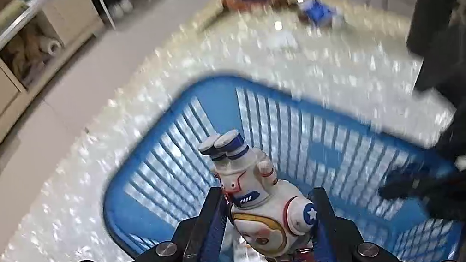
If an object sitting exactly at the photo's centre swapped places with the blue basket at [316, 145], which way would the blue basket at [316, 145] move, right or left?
Left.
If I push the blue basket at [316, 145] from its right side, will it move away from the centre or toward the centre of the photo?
Toward the centre.
